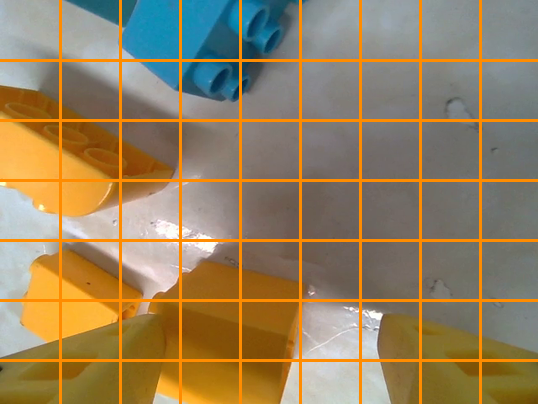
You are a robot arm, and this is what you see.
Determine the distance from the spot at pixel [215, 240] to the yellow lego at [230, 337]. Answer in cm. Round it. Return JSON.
{"value_cm": 4}
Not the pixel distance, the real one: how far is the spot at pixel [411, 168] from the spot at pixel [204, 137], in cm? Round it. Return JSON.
{"value_cm": 7}
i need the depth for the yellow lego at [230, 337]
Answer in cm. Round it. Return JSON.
{"value_cm": 9}
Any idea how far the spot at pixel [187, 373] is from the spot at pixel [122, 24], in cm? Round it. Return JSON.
{"value_cm": 11}
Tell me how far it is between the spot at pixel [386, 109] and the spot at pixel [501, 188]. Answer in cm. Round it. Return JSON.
{"value_cm": 4}
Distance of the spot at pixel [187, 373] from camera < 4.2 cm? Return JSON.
{"value": false}
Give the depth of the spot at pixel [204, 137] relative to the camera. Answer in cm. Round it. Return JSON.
{"value_cm": 11}
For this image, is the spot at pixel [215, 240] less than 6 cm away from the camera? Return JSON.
{"value": false}
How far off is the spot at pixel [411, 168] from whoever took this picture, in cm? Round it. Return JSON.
{"value_cm": 10}
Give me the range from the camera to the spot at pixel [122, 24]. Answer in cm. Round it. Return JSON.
{"value_cm": 11}
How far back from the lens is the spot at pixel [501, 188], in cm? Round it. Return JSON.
{"value_cm": 9}
